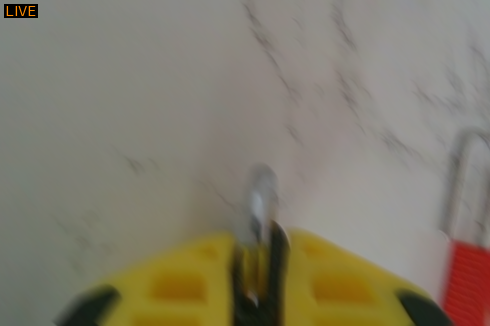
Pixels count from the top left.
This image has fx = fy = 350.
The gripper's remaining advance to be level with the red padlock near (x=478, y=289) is 5 cm.
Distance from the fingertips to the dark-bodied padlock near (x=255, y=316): 3 cm.
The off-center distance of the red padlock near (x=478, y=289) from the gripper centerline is 11 cm right.
